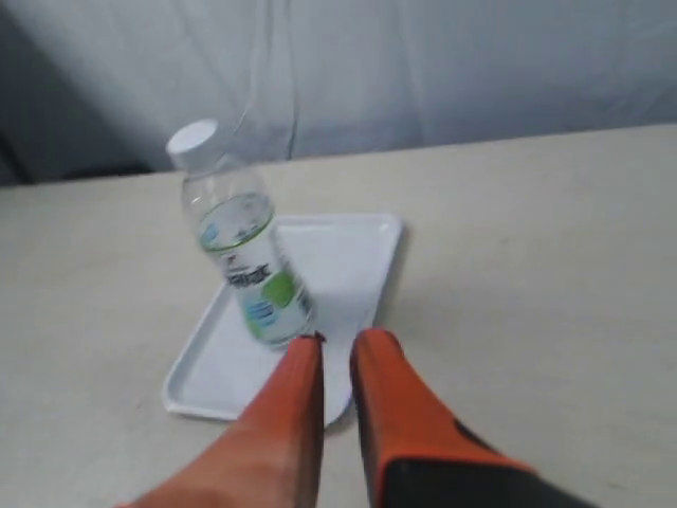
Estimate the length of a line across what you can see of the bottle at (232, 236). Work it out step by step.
True span ≈ 6.6 cm
Edges: (204, 251), (273, 216)
Span in the image = sqrt((273 - 204)^2 + (251 - 216)^2) = 77 px
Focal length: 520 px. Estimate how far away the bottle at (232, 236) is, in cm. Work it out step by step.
Distance = focal length * true span / span in the image = 520 * 6.6 / 77 = 44.6 cm
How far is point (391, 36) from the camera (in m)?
0.707
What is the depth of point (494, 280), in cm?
53.1
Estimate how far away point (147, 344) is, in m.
0.584
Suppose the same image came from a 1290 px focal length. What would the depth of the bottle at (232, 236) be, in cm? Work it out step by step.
Distance = focal length * true span / span in the image = 1290 * 6.6 / 77 = 110.6 cm
